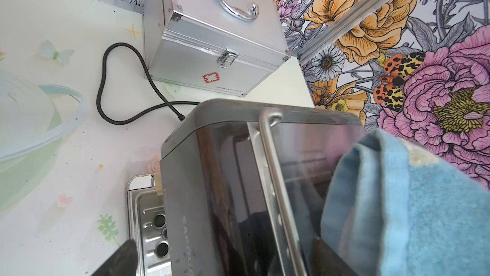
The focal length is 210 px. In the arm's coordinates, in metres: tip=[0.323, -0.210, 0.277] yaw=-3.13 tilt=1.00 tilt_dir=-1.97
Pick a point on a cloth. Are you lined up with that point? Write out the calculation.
Cloth: at (433, 239)
Where the gripper would land if lowered vertically: (200, 248)
Error right in the picture ≈ 0.089 m
Error up in the picture ≈ 0.004 m
Picture right, in the arm's axes = (cos(yaw), sin(yaw)) = (cos(-3.13), sin(-3.13)) = (-1.000, -0.012)
Picture up, in the arm's axes = (-sin(yaw), cos(yaw)) = (0.012, -1.000)
Move = error right * picture right + error up * picture up = 0.089 * (-1.000, -0.012) + 0.004 * (0.012, -1.000) = (-0.089, -0.005) m
Target = tip + move = (0.323, -0.210) + (-0.089, -0.005) = (0.234, -0.215) m
Distance to move = sqrt((-0.089)^2 + (-0.005)^2) = 0.089 m
Lined up (within 0.02 m)? 0.089 >= 0.02, so no
